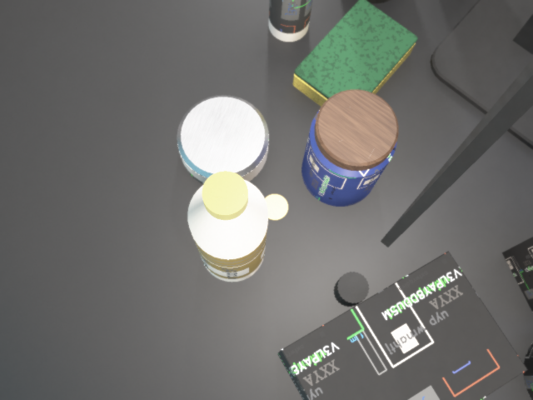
Between the jar @ (x=349, y=147) and the coin @ (x=276, y=207), which is further from where the shot was taken?
=> coin
Quick sanity check: the sponge @ (x=355, y=54) more than 47 inches out from the camera? (yes/no)
=> no
Tell me the distance from the viewpoint to point (x=62, y=382). In inches, please. Digits only.
=> 20.3
how far is it the coin @ (x=276, y=207) to the jar @ (x=349, y=147)
In inches, please. Digits only.
=> 4.8
How far does the box @ (x=407, y=344) lie from the point of view of this shot, in inches? Digits only.
=> 18.3
Looking at this photo, what's the depth of point (x=111, y=312), in inches? Digits only.
=> 21.1
Which is nearest the camera out of point (x=520, y=4) and point (x=530, y=387)?
=> point (x=530, y=387)
